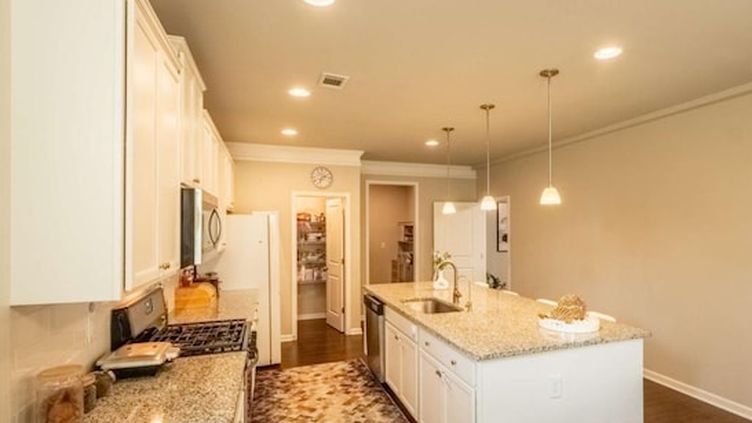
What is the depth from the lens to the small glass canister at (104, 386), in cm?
155.3
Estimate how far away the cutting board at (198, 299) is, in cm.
335.7
